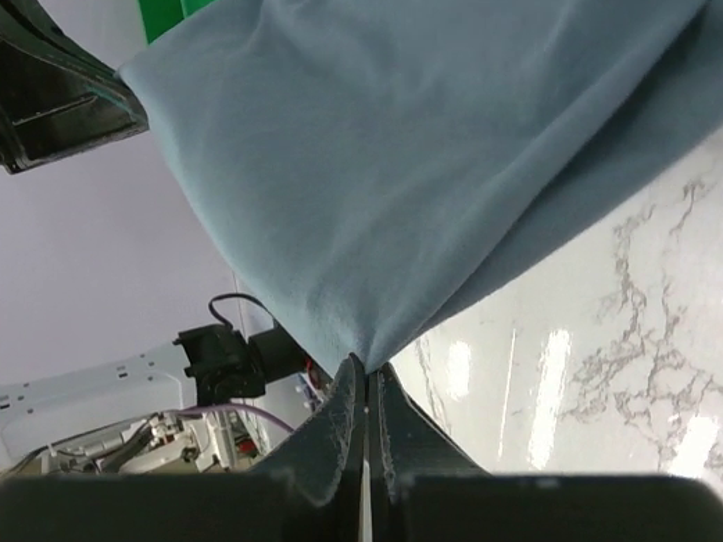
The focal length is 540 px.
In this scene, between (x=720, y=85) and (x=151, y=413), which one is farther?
(x=151, y=413)

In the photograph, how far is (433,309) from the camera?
0.143m

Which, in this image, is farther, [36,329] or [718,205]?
[36,329]

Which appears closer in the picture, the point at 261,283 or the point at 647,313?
the point at 261,283

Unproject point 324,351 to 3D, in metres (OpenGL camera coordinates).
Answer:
(-0.011, -0.023, -0.156)

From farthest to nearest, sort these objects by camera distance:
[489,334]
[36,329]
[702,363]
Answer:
[36,329], [489,334], [702,363]

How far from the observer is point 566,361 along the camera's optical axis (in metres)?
0.289

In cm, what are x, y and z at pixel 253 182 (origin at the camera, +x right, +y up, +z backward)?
(-3.8, 3.1, -19.4)

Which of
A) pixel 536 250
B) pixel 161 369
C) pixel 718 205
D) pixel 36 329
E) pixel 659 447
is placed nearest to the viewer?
pixel 536 250

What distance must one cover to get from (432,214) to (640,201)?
0.116 meters

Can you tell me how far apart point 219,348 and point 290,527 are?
0.599 m

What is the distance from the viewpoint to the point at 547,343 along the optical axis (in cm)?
29.8

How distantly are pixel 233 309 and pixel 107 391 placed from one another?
413 mm

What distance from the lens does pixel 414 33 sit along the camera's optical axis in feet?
0.685

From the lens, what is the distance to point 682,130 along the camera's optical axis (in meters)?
0.173

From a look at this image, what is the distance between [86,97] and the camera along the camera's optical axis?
0.982ft

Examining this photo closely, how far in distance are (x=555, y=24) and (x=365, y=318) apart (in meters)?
0.119

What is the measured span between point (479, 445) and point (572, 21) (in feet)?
0.980

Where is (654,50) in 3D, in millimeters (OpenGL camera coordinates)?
(90, 68, -167)

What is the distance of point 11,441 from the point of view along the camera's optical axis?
497mm

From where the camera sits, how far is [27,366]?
840mm

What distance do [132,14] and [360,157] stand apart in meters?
0.679

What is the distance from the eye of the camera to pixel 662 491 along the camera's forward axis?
3.2 cm
